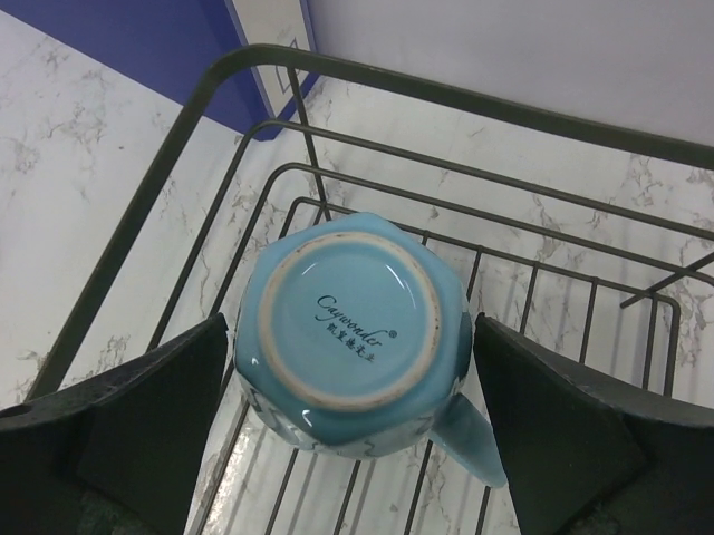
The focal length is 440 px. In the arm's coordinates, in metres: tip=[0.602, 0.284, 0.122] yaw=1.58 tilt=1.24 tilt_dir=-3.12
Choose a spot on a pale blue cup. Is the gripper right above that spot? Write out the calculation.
Pale blue cup: at (353, 331)
Spot straight below the gripper: (349, 329)
Error right in the picture ≈ 0.003 m
Error up in the picture ≈ -0.010 m
Picture right, in the arm's axes = (cos(yaw), sin(yaw)) = (cos(1.58), sin(1.58)) = (-0.009, 1.000)
Picture up, in the arm's axes = (-sin(yaw), cos(yaw)) = (-1.000, -0.009)
Move = error right × picture right + error up × picture up = 0.003 × (-0.009, 1.000) + (-0.010) × (-1.000, -0.009) = (0.010, 0.003) m
Goal = tip + move = (0.602, 0.284) + (0.010, 0.003) = (0.612, 0.287) m
Length of the move = √(0.010² + 0.003²) = 0.010 m
Lined up (within 0.02 m)? 0.010 < 0.02, so yes
